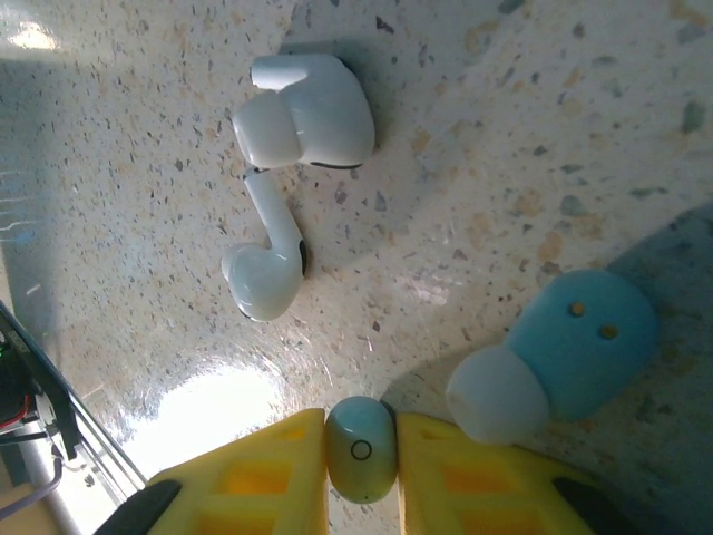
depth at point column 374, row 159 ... 0.078 m
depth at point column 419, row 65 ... 0.067 m
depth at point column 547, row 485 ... 0.061 m
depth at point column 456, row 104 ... 0.065 m
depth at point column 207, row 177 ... 0.115 m
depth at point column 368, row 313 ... 0.089 m
